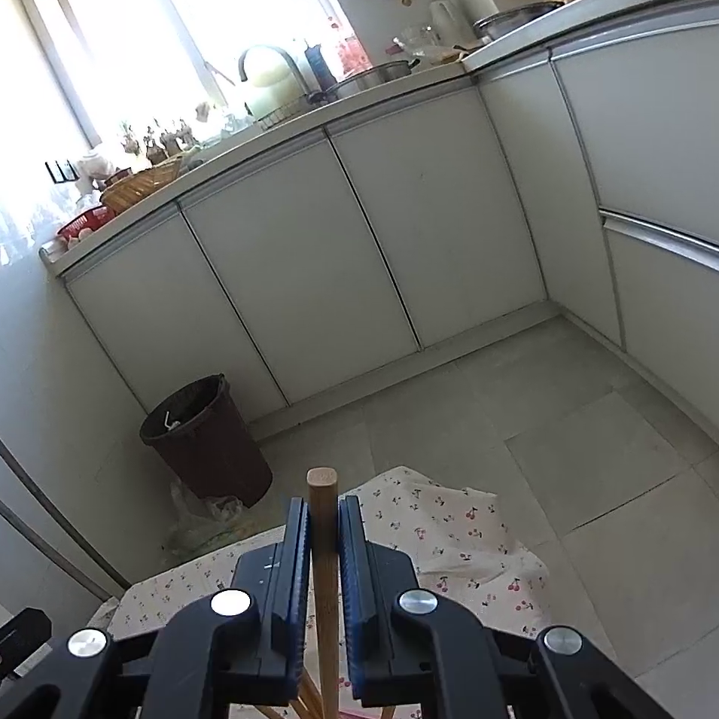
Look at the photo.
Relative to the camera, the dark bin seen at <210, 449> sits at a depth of 105.7 cm.
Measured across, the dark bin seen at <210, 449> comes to 21.1 cm.
